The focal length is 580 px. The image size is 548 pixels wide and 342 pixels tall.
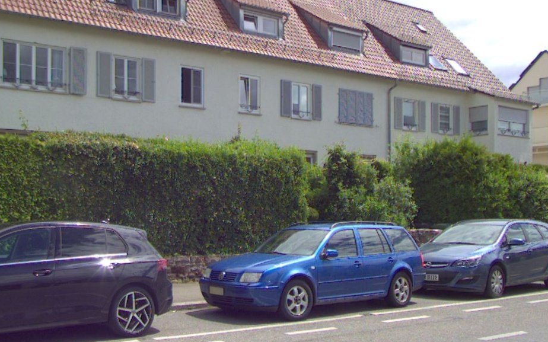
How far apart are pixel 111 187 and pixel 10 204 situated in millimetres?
2063

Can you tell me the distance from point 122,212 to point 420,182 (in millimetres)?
11757

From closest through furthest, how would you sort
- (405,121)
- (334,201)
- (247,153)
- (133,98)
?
1. (247,153)
2. (334,201)
3. (133,98)
4. (405,121)

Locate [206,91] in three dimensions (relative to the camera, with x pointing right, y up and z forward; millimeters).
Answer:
(-2718, 3006, 23165)

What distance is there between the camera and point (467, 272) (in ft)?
38.9

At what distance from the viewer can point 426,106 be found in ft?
105

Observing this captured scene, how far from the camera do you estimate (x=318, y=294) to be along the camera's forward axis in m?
9.30

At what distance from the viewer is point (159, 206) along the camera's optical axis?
39.3 ft

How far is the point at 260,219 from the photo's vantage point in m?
13.8

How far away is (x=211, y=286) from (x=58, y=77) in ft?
43.5

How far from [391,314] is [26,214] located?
648 cm

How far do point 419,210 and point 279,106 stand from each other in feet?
26.4

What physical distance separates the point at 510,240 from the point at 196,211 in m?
6.43

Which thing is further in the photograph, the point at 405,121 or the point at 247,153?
the point at 405,121

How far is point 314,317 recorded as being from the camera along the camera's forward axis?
8.81m

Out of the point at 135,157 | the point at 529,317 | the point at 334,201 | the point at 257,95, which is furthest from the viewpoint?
the point at 257,95

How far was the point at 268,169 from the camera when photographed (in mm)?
14011

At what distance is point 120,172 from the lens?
11459 millimetres

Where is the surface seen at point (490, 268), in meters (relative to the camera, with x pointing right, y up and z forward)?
(4.12, -1.84, 12.12)

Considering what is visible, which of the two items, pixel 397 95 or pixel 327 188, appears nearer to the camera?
pixel 327 188

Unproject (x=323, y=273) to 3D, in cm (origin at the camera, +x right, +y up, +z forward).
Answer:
(75, -155, 933)

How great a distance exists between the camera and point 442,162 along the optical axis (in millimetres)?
19678

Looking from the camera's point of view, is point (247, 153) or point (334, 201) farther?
point (334, 201)
